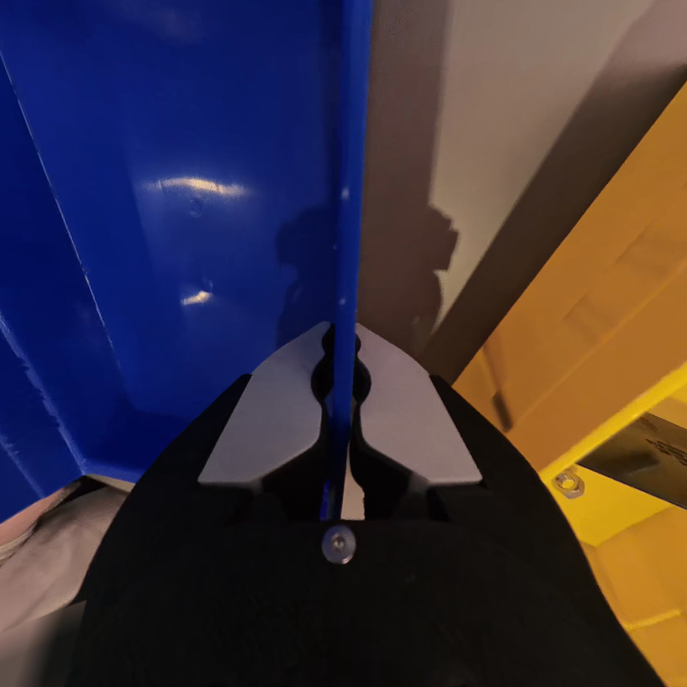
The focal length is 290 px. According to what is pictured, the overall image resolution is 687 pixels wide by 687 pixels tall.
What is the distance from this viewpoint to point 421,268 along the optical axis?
16.1 centimetres

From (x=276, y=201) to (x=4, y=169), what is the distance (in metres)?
0.14

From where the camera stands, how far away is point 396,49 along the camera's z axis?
119 millimetres

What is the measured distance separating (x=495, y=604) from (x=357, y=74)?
0.318ft

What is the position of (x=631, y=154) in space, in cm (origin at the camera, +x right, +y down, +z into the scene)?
(11.8, -7.7, 11.8)

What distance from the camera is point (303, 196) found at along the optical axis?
15.0 cm

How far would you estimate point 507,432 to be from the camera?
0.360 ft

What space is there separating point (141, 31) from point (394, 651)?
22.8 centimetres

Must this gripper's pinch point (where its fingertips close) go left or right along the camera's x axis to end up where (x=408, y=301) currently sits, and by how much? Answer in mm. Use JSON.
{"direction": "right", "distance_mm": 41}

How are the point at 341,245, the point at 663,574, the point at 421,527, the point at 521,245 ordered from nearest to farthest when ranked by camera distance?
1. the point at 421,527
2. the point at 341,245
3. the point at 521,245
4. the point at 663,574

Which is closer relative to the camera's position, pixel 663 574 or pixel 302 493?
pixel 302 493

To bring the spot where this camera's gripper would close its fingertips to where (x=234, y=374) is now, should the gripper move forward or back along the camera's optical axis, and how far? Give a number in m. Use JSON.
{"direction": "forward", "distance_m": 0.064}

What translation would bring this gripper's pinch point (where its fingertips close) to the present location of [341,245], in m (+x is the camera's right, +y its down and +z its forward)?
(0.001, -0.018, -0.073)

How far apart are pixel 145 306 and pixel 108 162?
0.09 metres

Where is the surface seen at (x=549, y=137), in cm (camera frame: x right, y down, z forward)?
(8.8, -8.8, 12.4)

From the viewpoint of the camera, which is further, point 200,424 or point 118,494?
point 118,494

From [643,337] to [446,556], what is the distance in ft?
0.24

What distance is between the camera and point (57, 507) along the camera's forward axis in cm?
41.4

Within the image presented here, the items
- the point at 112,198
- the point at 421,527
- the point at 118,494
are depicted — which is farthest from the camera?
the point at 118,494

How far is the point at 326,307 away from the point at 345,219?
106mm

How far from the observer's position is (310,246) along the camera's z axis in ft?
0.53

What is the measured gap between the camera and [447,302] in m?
0.17

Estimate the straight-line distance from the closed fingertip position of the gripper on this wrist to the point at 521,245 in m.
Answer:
0.10

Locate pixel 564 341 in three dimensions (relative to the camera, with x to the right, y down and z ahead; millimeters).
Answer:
(78, -1, 102)

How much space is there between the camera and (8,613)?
0.34m

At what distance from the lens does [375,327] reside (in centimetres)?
18.5

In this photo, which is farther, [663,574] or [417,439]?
[663,574]
